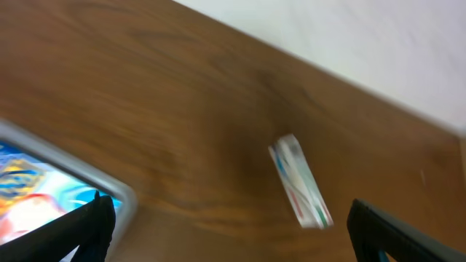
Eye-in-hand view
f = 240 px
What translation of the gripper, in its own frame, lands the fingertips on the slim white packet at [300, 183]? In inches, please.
3.6 right; 4.9 down; 7.4 forward
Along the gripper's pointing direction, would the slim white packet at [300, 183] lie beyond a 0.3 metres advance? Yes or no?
No.
